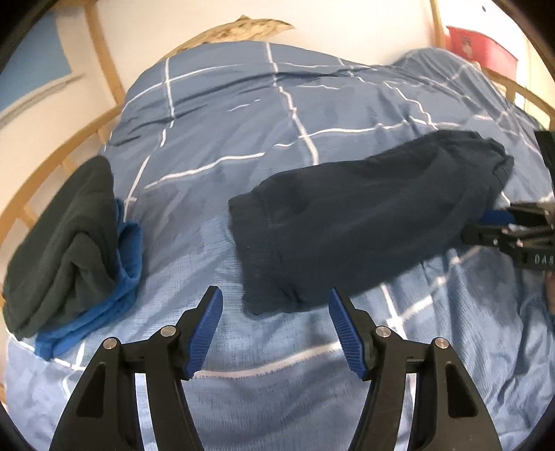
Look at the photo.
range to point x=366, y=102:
14 inches.
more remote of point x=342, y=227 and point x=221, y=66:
Point x=221, y=66.
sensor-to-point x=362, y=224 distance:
7 inches.
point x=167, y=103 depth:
20 inches.
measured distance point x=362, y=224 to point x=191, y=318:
6 inches.
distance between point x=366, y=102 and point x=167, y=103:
22 inches.
